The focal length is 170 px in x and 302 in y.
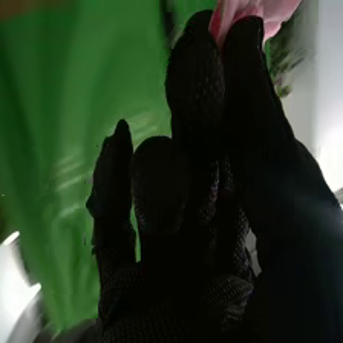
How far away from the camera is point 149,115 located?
121.9cm

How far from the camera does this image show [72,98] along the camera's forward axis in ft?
3.65

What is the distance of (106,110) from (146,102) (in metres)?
0.27

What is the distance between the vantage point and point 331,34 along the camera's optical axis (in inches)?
64.80

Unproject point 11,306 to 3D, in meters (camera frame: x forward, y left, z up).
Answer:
(2.587, 2.429, -1.158)

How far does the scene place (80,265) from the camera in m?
1.30

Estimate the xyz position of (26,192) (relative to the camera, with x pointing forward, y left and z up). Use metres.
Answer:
(1.117, 0.954, -0.081)

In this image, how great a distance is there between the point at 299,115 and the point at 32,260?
8.456ft

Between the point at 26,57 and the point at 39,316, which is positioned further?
the point at 39,316

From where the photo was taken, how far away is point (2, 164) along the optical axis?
105.8 centimetres

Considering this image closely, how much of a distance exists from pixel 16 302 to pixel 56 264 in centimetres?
227.7

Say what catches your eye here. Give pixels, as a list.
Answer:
- pink flower [264,11]

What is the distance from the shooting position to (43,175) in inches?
44.66

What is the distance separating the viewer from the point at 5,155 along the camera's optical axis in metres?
1.06

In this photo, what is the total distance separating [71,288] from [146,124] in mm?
909

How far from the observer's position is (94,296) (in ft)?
4.48

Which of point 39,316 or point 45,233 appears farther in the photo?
point 39,316
